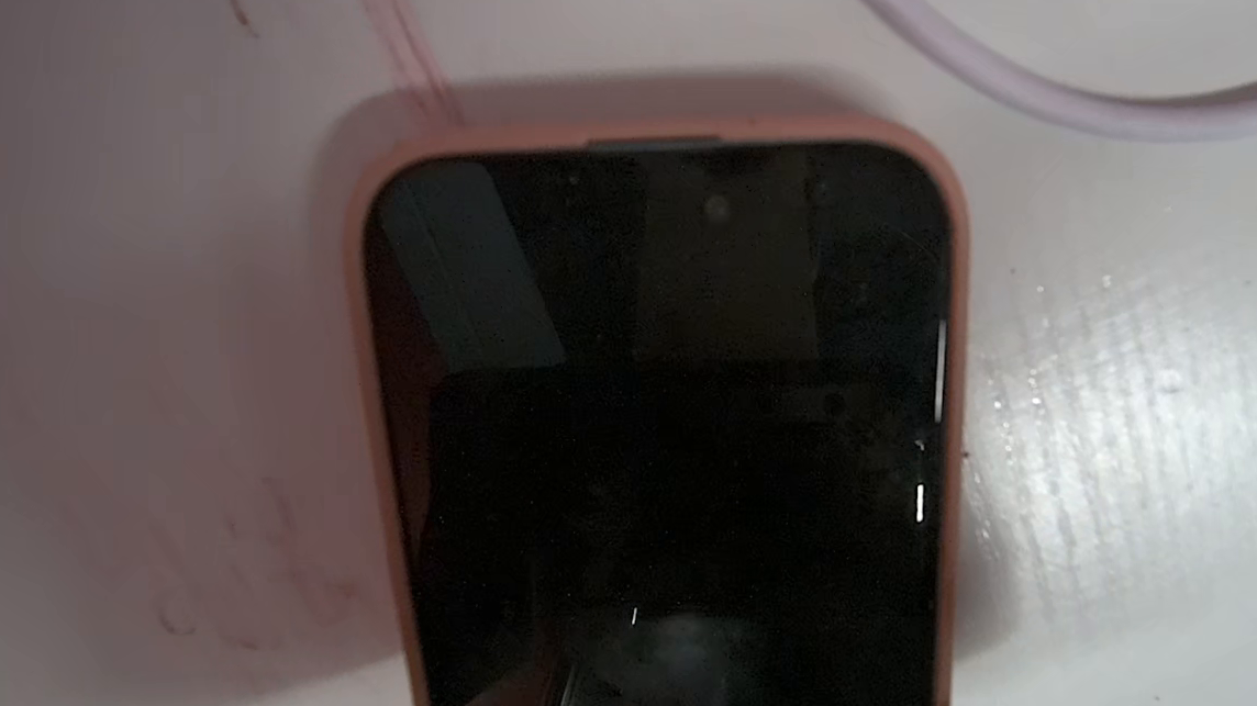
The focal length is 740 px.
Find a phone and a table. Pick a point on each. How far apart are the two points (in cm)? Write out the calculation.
Phone: pixel (662, 429), depth: about 9.6 cm
Table: pixel (33, 201), depth: about 9.7 cm
Offset in the image plane: about 8.7 cm
Depth offset = 9.7 - 9.6 = 0.1 cm
Total distance = sqrt(offset in the image plane^2 + depth offset^2) = sqrt(8.7^2 + 0.1^2) = 8.7 cm
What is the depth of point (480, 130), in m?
0.094
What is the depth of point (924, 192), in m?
0.090
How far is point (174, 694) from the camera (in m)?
0.114
